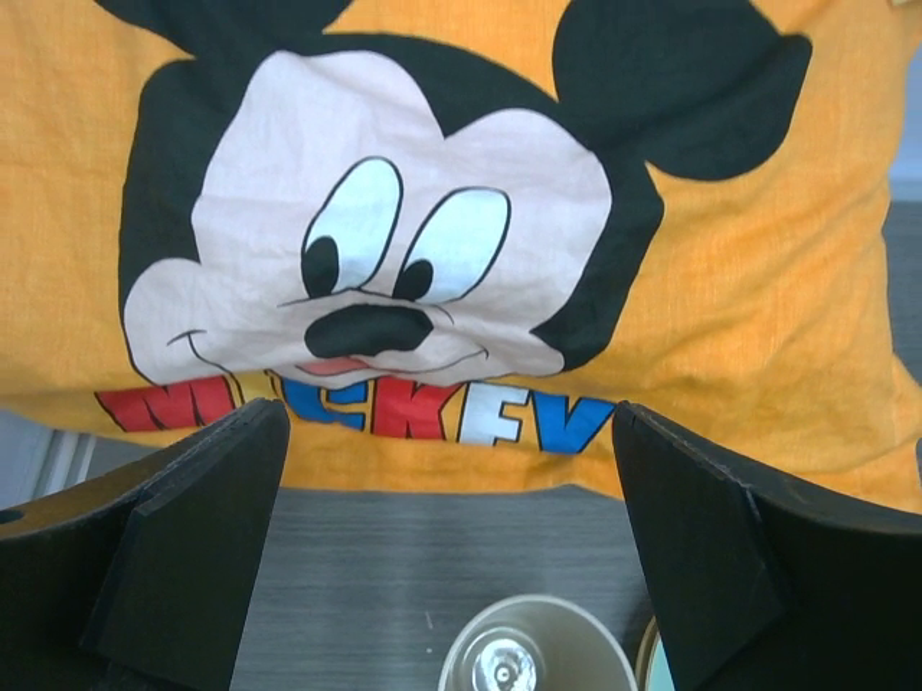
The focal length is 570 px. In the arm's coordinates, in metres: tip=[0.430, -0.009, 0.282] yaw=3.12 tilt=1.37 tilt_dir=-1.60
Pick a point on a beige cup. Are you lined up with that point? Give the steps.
Beige cup: at (529, 641)
Going straight down, the gripper lands at: (436, 560)
Offset right in the picture ≈ 0.046 m
Offset up in the picture ≈ -0.050 m
Picture right, in the arm's axes = (cos(yaw), sin(yaw)) = (cos(3.12), sin(3.12)) = (-1.000, 0.022)
Picture up, in the arm's axes = (-sin(yaw), cos(yaw)) = (-0.022, -1.000)
Move = offset right * picture right + offset up * picture up = 0.046 * (-1.000, 0.022) + (-0.050) * (-0.022, -1.000) = (-0.045, 0.051) m
New position = tip + move = (0.430, -0.009) + (-0.045, 0.051) = (0.385, 0.042) m
Distance to move = sqrt((-0.045)^2 + 0.051^2) = 0.068 m
Lined up (within 0.02 m)? 0.068 >= 0.02, so no
